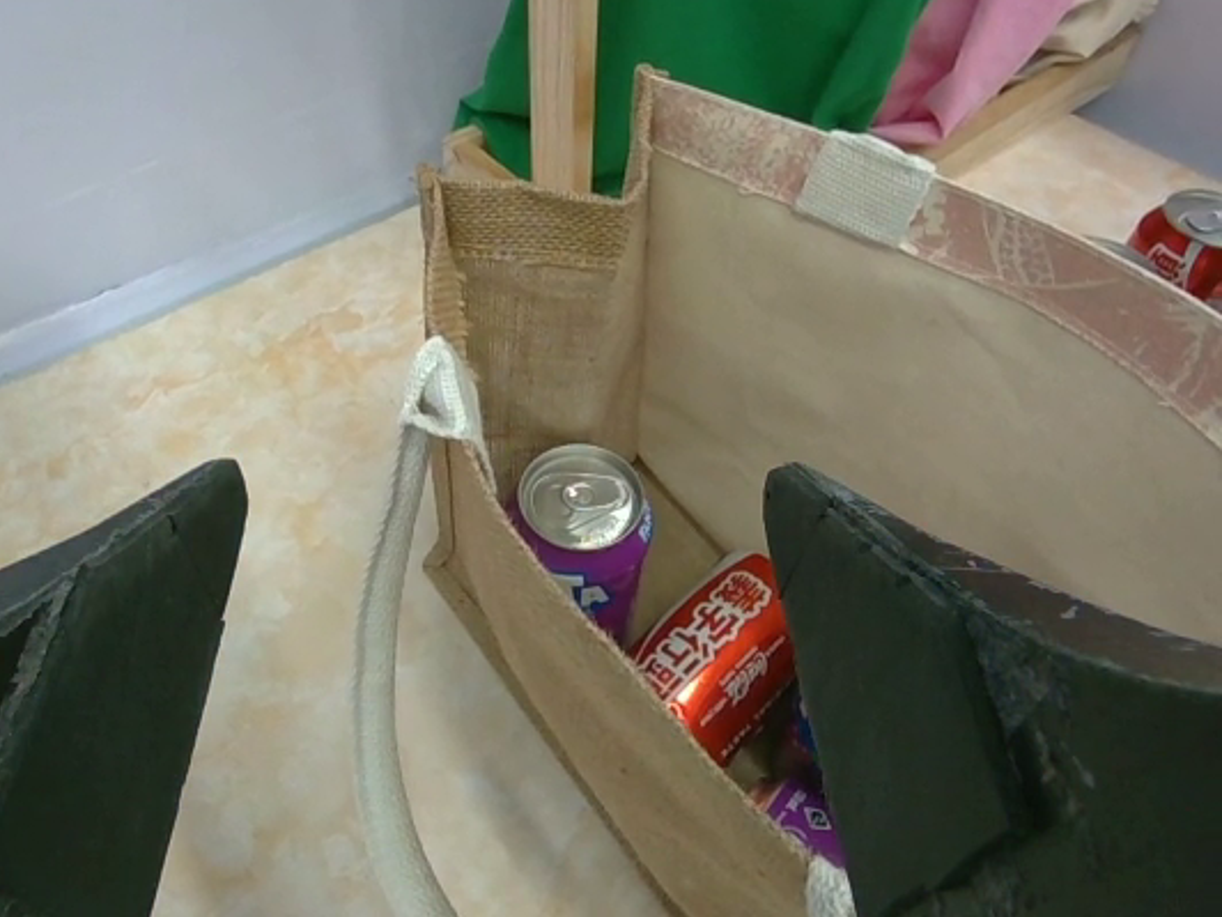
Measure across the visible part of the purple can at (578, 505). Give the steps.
Actual size ≈ 6.9 cm
Edges: (538, 456), (640, 580)
Size in pixels = √((640 - 538)² + (580 - 456)²) = 161 px
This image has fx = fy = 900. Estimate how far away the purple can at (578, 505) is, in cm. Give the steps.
Distance = focal length × actual size / size in pixels = 900 × 6.9 / 161 = 38.6 cm
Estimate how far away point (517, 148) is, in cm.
66.2
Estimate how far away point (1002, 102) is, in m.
0.717
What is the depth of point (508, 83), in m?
0.635
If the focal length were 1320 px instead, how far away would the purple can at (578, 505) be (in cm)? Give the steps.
Distance = focal length × actual size / size in pixels = 1320 × 6.9 / 161 = 56.6 cm
